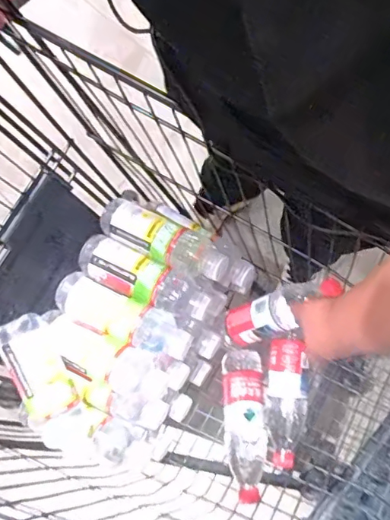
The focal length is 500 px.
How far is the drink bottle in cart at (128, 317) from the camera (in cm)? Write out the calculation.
Opposite edges: (58, 286), (199, 349)
Physical size: about 23.2 cm
Size in pixels = sqrt((199 - 58)^2 + (349 - 286)^2) = 154 px
Distance from the camera = focal length * physical size / size in pixels = 500 * 23.2 / 154 = 75.3 cm
